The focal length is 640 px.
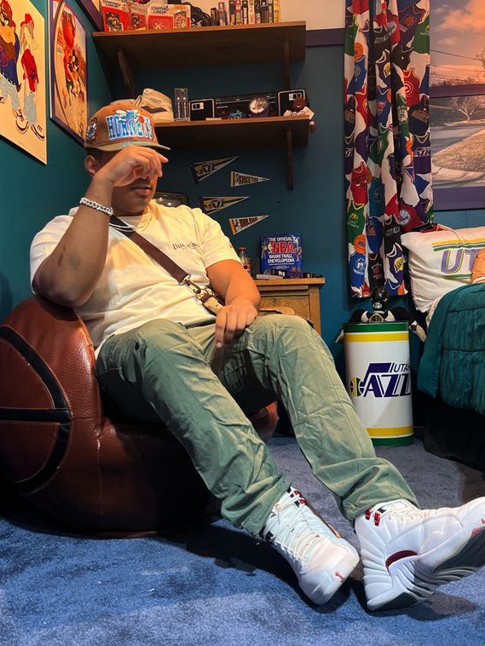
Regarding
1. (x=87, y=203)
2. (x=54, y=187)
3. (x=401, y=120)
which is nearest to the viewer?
(x=87, y=203)

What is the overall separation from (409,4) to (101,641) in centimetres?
341

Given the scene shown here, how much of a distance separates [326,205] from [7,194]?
1919 mm

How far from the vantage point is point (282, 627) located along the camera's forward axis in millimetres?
1035

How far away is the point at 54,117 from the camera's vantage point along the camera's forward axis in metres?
2.45

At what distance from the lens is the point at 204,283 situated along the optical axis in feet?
5.71

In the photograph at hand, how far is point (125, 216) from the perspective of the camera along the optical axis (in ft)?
5.64

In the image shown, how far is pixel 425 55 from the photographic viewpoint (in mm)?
3330

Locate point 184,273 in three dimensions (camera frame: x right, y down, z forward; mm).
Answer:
(-149, -129, 1649)

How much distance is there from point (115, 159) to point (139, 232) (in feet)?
0.96

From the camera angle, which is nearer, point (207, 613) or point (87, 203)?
point (207, 613)

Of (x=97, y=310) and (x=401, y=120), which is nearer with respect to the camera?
(x=97, y=310)

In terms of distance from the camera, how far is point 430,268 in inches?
125

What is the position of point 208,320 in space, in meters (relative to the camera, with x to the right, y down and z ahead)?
(-0.08, -0.01, 1.57)

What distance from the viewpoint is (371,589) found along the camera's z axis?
1060mm

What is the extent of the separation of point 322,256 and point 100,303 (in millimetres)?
2094

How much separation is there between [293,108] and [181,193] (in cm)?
72

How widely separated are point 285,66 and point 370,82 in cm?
48

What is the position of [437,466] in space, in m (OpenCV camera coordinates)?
(0.70, 0.51, 2.31)

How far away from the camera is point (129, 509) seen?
148 centimetres

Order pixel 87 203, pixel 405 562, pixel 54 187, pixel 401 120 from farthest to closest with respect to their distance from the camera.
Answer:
pixel 401 120 > pixel 54 187 > pixel 87 203 > pixel 405 562

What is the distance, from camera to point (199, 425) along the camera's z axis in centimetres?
119
